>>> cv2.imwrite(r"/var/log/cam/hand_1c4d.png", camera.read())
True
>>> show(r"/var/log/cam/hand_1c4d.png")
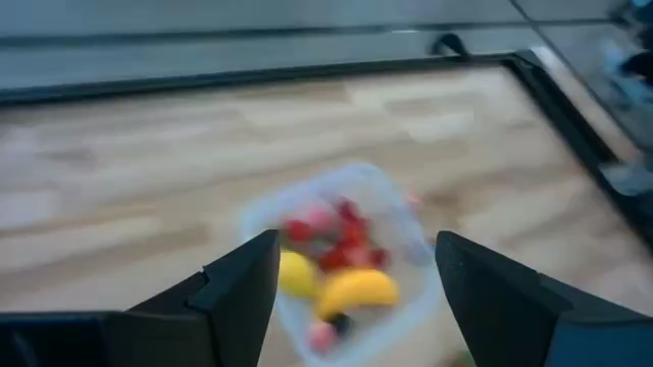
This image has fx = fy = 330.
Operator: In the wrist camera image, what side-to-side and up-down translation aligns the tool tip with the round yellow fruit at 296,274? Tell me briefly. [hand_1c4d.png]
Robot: That's 4.6 cm to the left and 15.2 cm down.
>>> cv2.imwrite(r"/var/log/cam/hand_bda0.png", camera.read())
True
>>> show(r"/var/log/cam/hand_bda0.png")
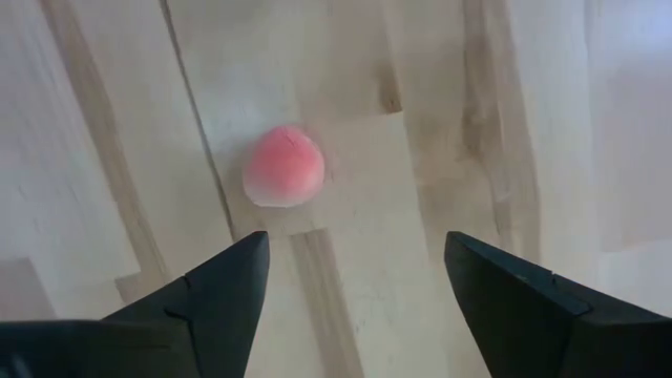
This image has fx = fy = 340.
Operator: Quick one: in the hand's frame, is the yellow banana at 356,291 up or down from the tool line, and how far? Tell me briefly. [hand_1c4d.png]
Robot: Should be 18.3 cm down.
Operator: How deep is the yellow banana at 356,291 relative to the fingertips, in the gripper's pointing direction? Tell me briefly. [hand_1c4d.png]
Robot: Approx. 21.5 cm.
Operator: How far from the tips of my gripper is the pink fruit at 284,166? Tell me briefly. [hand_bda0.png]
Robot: Distance is 5.5 cm.
